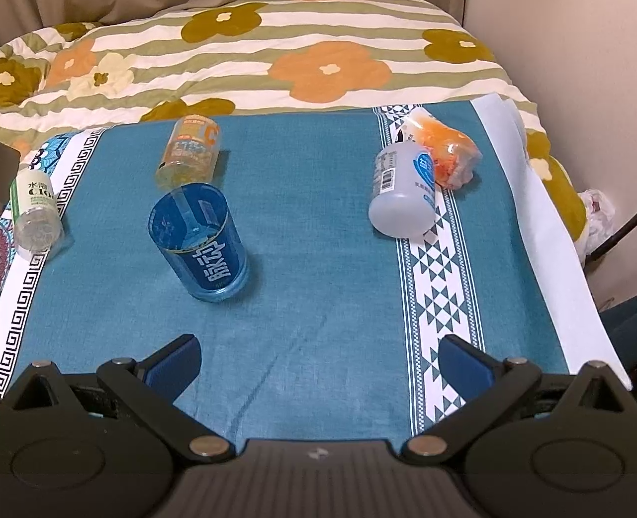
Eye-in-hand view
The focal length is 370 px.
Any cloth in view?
yes
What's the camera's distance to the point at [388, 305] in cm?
31.4 cm
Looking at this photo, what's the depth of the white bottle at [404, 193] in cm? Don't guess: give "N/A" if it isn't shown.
30.4 cm
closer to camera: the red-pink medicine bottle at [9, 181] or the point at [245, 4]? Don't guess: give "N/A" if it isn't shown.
N/A
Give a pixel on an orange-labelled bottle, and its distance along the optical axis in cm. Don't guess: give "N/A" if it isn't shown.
[190, 153], 33.8 cm
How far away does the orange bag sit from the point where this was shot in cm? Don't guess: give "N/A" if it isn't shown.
33.8 cm
